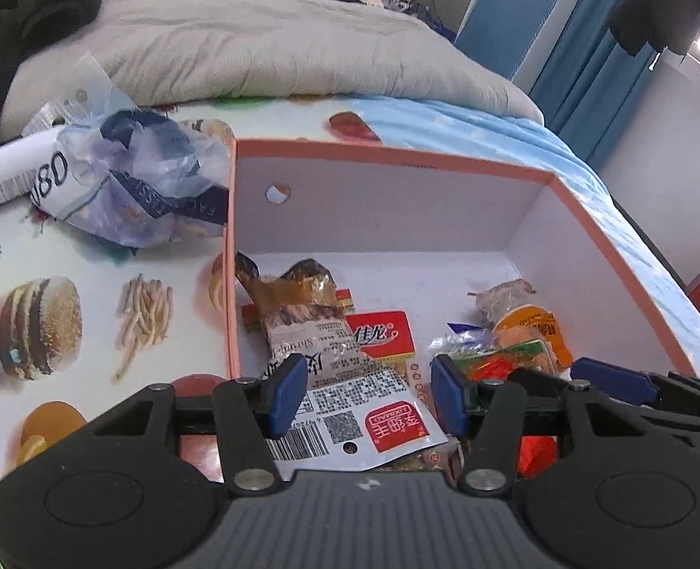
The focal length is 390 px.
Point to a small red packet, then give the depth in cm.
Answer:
[383, 336], 28.1 cm

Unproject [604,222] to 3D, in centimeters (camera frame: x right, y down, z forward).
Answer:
(43.7, -10.5, 56.8)

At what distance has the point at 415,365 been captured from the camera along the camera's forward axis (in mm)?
262

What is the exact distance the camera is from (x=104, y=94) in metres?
0.343

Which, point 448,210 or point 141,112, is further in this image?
point 448,210

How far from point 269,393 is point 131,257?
0.878 ft

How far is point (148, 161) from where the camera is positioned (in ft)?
0.915

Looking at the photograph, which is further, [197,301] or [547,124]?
[547,124]

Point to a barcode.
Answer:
[341,388]

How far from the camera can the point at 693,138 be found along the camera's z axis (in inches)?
50.64

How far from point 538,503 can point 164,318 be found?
29.2 centimetres

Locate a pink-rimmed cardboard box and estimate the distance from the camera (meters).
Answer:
[393,152], 0.287 meters

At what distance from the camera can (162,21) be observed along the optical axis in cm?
47.3

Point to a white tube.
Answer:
[0, 173]

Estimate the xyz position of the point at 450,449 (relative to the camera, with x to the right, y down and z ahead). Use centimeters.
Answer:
(5.7, 9.6, 20.9)

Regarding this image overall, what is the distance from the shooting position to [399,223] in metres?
0.337

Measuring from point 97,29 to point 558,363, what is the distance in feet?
2.380

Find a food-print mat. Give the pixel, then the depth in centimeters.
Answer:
(57, 310), 25.5 centimeters

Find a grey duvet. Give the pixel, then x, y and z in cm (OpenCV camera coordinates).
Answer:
(267, 47), at (-12.9, -35.4, 50.6)

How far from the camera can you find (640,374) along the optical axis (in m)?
0.171

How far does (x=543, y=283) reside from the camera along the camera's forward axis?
367 millimetres

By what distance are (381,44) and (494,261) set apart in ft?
1.586
